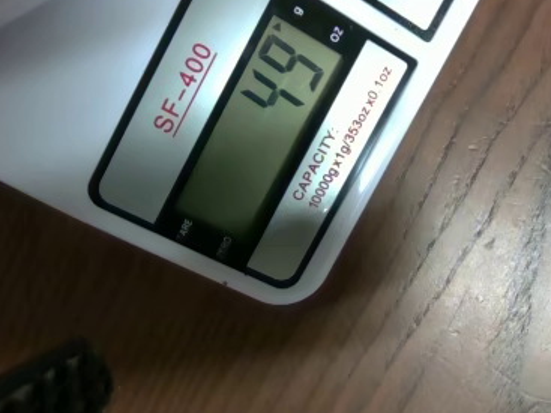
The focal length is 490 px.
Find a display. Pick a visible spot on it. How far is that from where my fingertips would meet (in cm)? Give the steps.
Where the fingertips would meet: pixel (334, 373), depth ≈ 9.5 cm
Display: pixel (278, 93), depth ≈ 12.1 cm
Forward = object depth − fingertip depth = 12.1 − 9.5 = 2.6 cm
Right of the fingertips ≈ -1.4 cm
Down from the fingertips ≈ -6.0 cm
Straight-line distance = √(forward² + right² + down²) = √(2.6² + (-1.4)² + (-6.0)²) = 6.7 cm
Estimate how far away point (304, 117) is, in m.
0.12
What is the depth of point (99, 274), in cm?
14.1
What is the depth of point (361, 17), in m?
0.12
